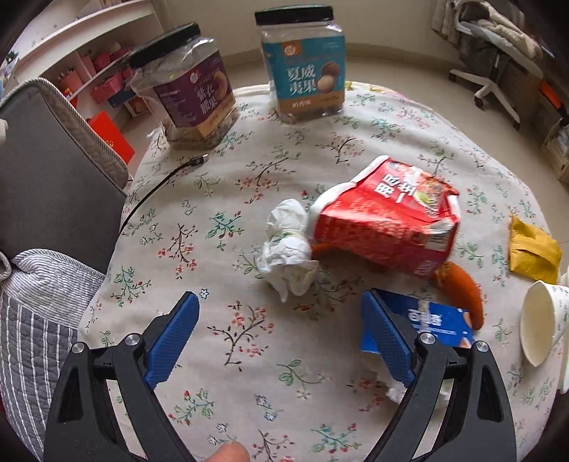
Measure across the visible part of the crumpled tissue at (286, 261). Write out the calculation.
Physical span ≈ 6.5 cm
Edges: (274, 209), (294, 295)
Span in pixels = sqrt((294 - 274)^2 + (295 - 209)^2) = 88 px
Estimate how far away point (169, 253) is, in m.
0.20
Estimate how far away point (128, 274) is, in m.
0.19
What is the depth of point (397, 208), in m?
0.14
